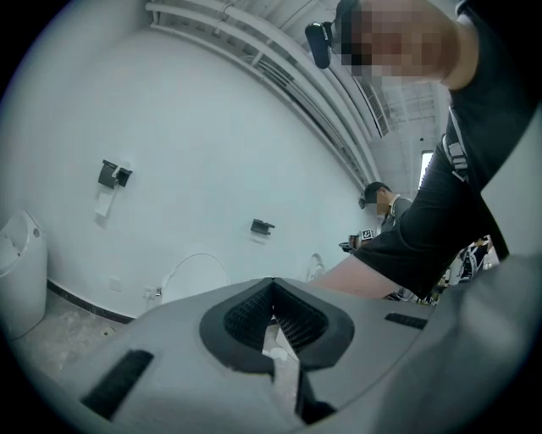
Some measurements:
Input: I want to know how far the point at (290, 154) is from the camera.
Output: 126.7cm
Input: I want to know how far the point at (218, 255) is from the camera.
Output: 89.3cm
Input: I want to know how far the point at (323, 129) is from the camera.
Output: 153.0cm
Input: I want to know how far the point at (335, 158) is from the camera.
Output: 183.1cm
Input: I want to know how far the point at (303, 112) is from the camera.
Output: 124.6cm
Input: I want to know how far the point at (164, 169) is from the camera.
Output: 66.1cm
